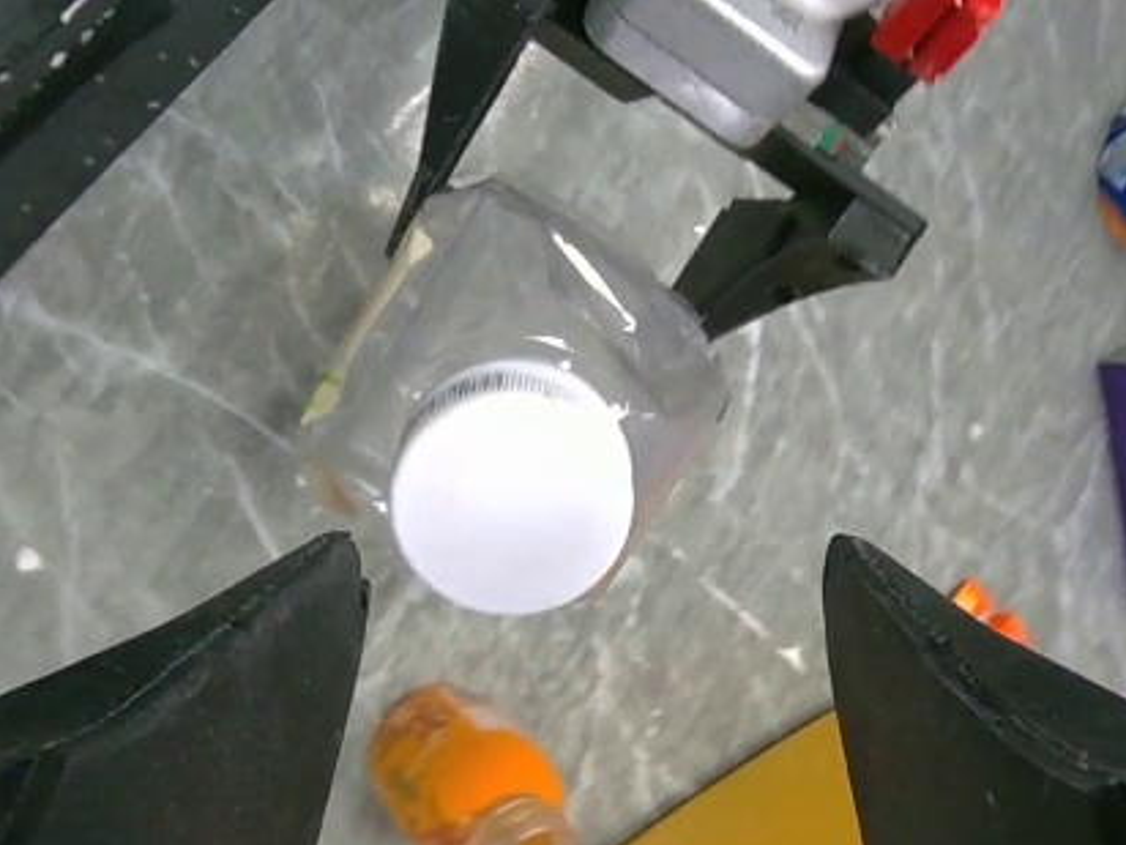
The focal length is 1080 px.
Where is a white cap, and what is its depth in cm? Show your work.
Position in the image: (512, 490)
Edge pixels: (512, 362), (512, 613)
Size in pixels = 613 - 362 = 251 px
Physical size ≈ 4.1 cm
Depth = focal length · physical size / size in pixels = 1080 · 4.1 / 251 = 17.6 cm
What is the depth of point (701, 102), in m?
0.202
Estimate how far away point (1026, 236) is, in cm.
64.4
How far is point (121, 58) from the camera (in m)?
0.396
